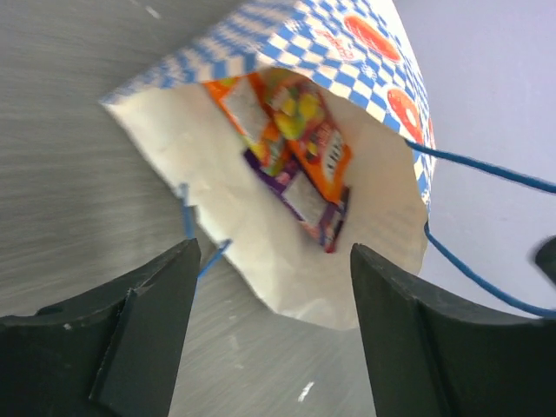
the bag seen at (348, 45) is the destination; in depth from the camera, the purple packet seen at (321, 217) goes closer
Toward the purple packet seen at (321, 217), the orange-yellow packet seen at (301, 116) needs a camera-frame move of 2.7 centimetres right, 12.9 centimetres down and 1.5 centimetres forward.
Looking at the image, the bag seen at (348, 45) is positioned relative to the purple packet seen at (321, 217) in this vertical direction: up.
